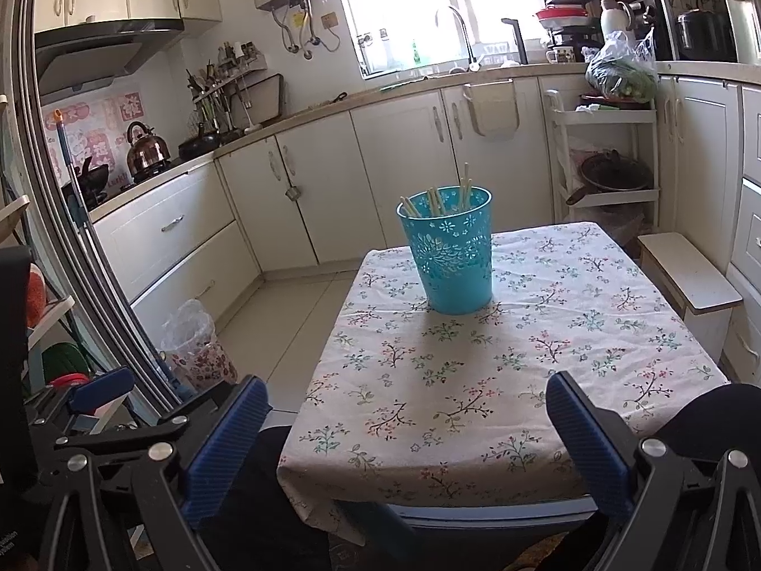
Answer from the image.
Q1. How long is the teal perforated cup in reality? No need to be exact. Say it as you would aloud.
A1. Twenty centimetres

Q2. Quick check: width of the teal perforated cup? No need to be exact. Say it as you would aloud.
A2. Twelve centimetres

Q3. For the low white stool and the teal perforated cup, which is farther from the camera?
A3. The low white stool

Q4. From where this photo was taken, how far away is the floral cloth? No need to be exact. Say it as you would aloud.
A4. Forty centimetres

